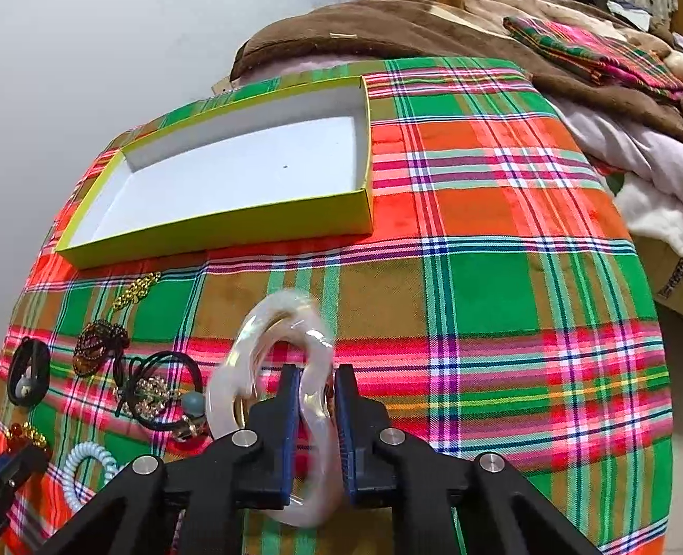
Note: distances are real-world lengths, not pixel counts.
Query: Quick check: how far is the spot at (x=129, y=430) from the spot at (x=440, y=380)?
Result: 0.170 m
Query: Need depth of the spot at (x=78, y=79) from the camera.
Result: 0.547 m
Query: Check if the spot at (x=129, y=430) is closer to camera than the spot at (x=448, y=444). Yes or no?
Result: No
